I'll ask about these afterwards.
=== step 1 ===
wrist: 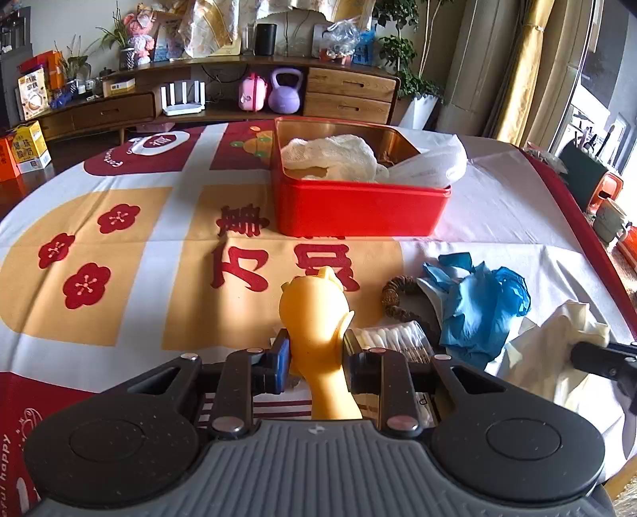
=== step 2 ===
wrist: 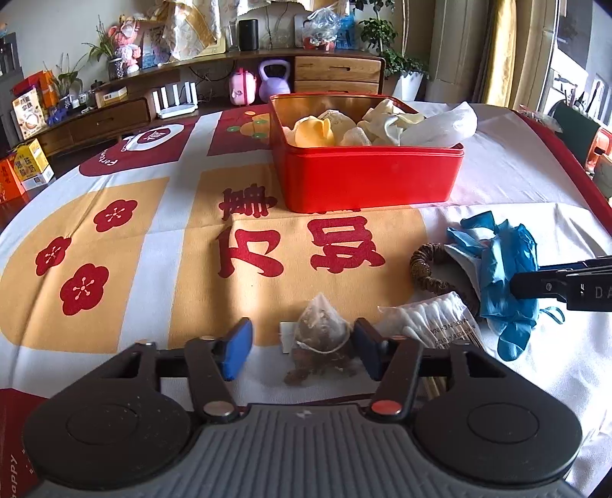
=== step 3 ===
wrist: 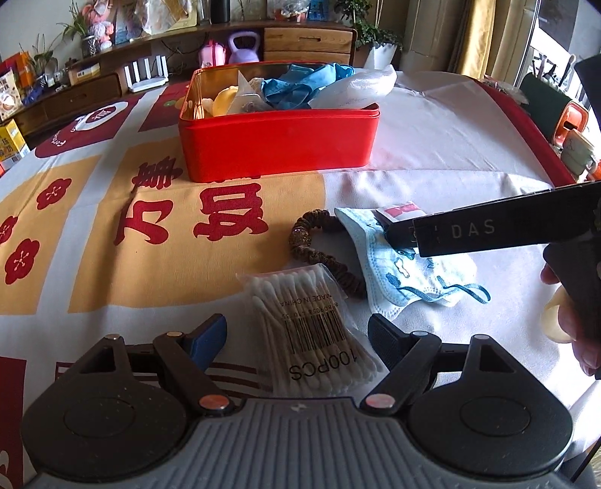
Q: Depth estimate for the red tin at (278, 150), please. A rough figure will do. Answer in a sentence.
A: The camera is 23 cm from the red tin at (278, 150).
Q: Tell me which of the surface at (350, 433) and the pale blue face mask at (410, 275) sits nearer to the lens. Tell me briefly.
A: The surface at (350, 433), it seems.
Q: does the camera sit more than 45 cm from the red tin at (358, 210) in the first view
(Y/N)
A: N
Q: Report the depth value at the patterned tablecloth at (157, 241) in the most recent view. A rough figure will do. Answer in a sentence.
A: The patterned tablecloth at (157, 241) in the most recent view sits about 19 cm away.
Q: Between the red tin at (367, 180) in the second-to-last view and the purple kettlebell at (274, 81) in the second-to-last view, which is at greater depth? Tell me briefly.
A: The purple kettlebell, I'd say.
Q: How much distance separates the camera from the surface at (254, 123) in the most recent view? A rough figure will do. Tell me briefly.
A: Around 21 cm.
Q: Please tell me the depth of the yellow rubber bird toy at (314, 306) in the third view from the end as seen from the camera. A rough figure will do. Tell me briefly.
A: 14 cm or so.
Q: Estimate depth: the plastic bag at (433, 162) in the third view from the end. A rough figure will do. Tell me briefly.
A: Somewhere near 27 cm.
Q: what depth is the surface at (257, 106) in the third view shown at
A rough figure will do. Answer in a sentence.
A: The depth is 23 cm.
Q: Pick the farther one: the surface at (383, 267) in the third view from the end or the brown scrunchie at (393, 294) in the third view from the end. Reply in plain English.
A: The surface at (383, 267) in the third view from the end.
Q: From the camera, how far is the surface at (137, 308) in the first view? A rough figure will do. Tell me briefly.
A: Depth: 20 cm.
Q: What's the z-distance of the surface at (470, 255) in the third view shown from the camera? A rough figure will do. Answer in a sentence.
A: It's 20 cm away.
